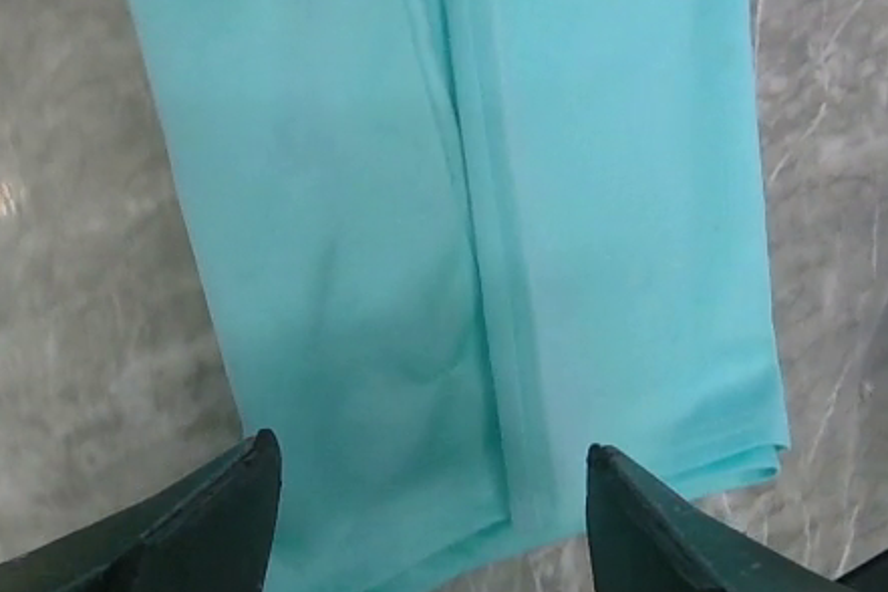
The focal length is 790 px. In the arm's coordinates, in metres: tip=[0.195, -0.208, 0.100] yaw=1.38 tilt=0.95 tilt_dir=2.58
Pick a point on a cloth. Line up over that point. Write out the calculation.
Cloth: at (458, 103)
Spot straight below the gripper: (314, 423)
Gap right in the image ≈ 0.041 m
Gap up in the image ≈ 0.093 m
Image right, in the arm's axes = (cos(yaw), sin(yaw)) = (cos(1.38), sin(1.38)) = (0.190, 0.982)
Image up, in the arm's axes = (-sin(yaw), cos(yaw)) = (-0.982, 0.190)
Move = gap right * image right + gap up * image up = 0.041 * (0.190, 0.982) + 0.093 * (-0.982, 0.190) = (-0.084, 0.058) m
Goal = tip + move = (0.195, -0.208) + (-0.084, 0.058) = (0.111, -0.150) m
Distance to move = sqrt((-0.084)^2 + 0.058^2) = 0.102 m
Lined up before moving (within 0.02 m)? 0.102 >= 0.02, so no
